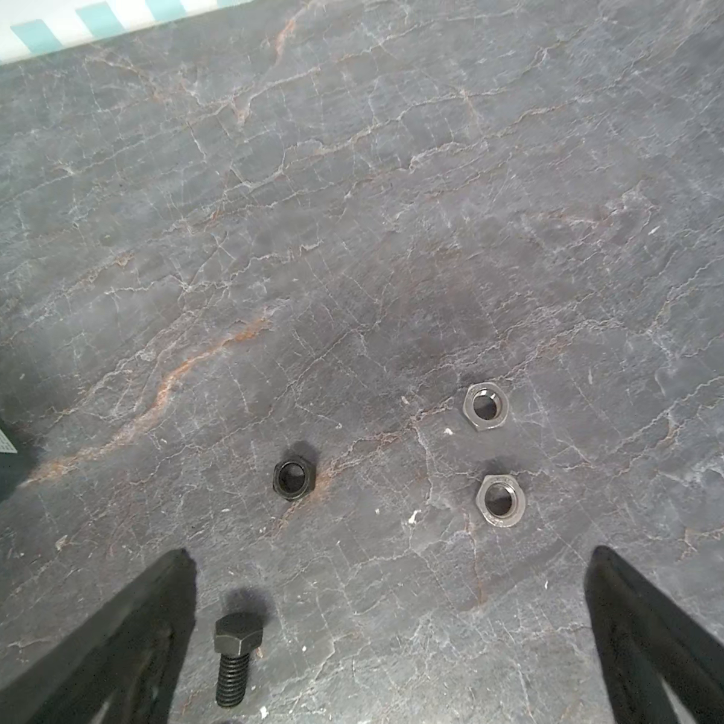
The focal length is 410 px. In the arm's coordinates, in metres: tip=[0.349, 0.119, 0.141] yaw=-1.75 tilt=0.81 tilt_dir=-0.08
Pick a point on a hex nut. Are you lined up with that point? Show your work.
Hex nut: at (499, 496)
Going straight down, the gripper lands at: (413, 532)
Gap right in the picture ~ 0.047 m
Gap up in the picture ~ 0.018 m
Picture right, in the arm's axes = (cos(yaw), sin(yaw)) = (cos(-1.75), sin(-1.75)) = (-0.178, -0.984)
Picture up, in the arm's axes = (-sin(yaw), cos(yaw)) = (0.984, -0.178)
Move = gap right * picture right + gap up * picture up = 0.047 * (-0.178, -0.984) + 0.018 * (0.984, -0.178) = (0.009, -0.049) m
Goal = tip + move = (0.349, 0.119) + (0.009, -0.049) = (0.358, 0.070) m
Length of the move = sqrt(0.009**2 + (-0.049)**2) = 0.050 m
Lined up (within 0.02 m)? 0.050 >= 0.02, so no
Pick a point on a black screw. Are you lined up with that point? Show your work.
Black screw: at (241, 627)
Going straight down, the gripper lands at: (413, 532)
Gap right in the picture ~ -0.085 m
Gap up in the picture ~ -0.038 m
Picture right, in the arm's axes = (cos(yaw), sin(yaw)) = (cos(-1.75), sin(-1.75)) = (-0.178, -0.984)
Picture up, in the arm's axes = (-sin(yaw), cos(yaw)) = (0.984, -0.178)
Move = gap right * picture right + gap up * picture up = -0.085 * (-0.178, -0.984) + (-0.038) * (0.984, -0.178) = (-0.022, 0.090) m
Goal = tip + move = (0.349, 0.119) + (-0.022, 0.090) = (0.327, 0.209) m
Length of the move = sqrt((-0.022)**2 + 0.090**2) = 0.093 m
Lined up (within 0.02 m)? 0.093 >= 0.02, so no
